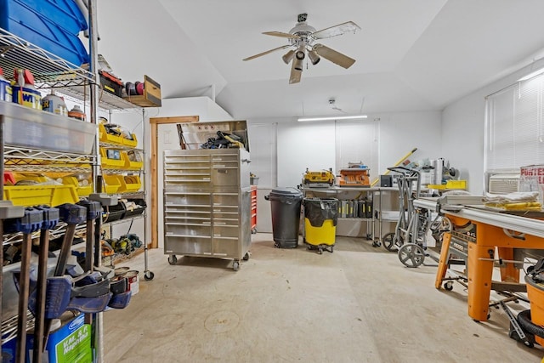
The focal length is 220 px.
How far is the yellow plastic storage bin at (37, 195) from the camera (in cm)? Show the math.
Edge pixels: (4, 196), (78, 196)
Actual span ≈ 34.8 cm
Apparent span = 78 - 4 = 74 px
Depth = focal length × actual span / apparent span = 220 × 34.8 / 74 = 103.5 cm
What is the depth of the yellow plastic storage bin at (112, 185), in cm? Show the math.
Edge pixels: (112, 174), (112, 193)
Actual span ≈ 18.8 cm
Apparent span = 193 - 174 = 19 px
Depth = focal length × actual span / apparent span = 220 × 18.8 / 19 = 217.7 cm
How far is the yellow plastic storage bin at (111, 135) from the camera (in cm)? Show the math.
Edge pixels: (99, 135), (122, 135)
Actual span ≈ 21.0 cm
Apparent span = 122 - 99 = 23 px
Depth = focal length × actual span / apparent span = 220 × 21.0 / 23 = 200.9 cm
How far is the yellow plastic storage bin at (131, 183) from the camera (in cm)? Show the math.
Edge pixels: (118, 187), (141, 187)
Actual span ≈ 23.4 cm
Apparent span = 141 - 118 = 23 px
Depth = focal length × actual span / apparent span = 220 × 23.4 / 23 = 223.8 cm
